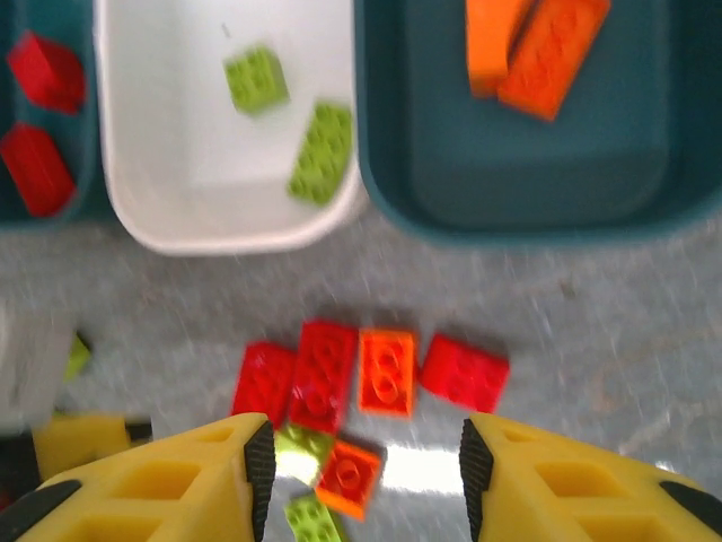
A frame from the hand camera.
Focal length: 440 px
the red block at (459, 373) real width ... 0.032 m
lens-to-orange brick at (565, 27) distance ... 0.227 m
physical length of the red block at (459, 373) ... 0.046 m
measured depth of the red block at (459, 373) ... 0.248 m
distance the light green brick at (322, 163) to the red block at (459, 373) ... 0.149 m
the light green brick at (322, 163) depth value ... 0.272 m
